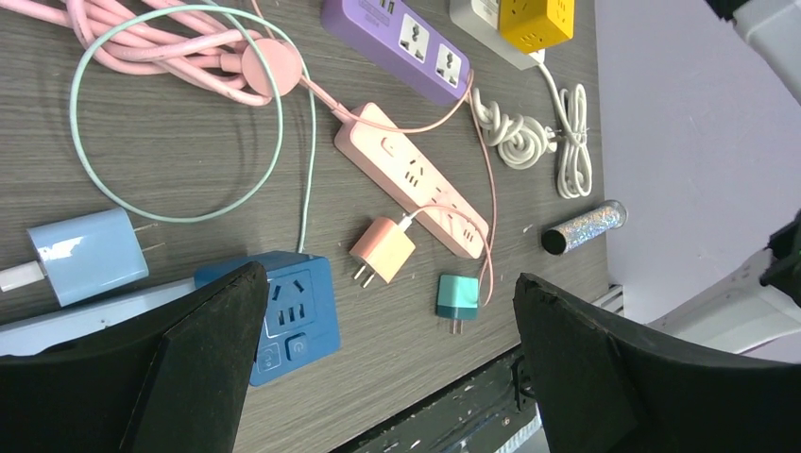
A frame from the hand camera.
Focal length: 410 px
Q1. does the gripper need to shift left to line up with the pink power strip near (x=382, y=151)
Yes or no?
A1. Yes

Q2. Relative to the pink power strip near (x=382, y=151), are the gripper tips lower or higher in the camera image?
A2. Lower

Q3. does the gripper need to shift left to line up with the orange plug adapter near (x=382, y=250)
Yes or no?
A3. Yes

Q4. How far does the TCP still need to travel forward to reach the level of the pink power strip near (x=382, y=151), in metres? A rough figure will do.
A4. 0.19 metres

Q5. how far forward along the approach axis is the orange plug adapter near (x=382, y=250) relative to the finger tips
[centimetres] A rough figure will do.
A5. 13 centimetres

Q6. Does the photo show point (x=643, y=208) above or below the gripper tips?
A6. Above

